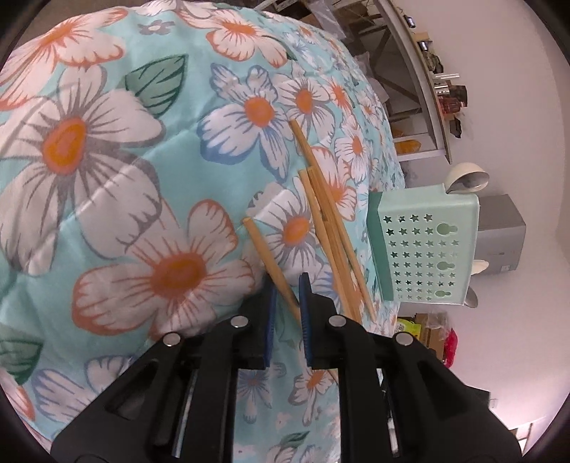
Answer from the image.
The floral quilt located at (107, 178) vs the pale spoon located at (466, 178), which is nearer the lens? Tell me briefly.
Going with the floral quilt.
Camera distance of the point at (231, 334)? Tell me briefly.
Somewhere near 69 millimeters.
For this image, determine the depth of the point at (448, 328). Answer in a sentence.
The point at (448, 328) sits about 1214 millimeters away.
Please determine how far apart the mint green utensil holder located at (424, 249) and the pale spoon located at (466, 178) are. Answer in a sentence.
It comes to 99 millimeters.
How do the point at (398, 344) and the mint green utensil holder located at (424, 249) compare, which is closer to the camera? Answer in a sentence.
That's the point at (398, 344).
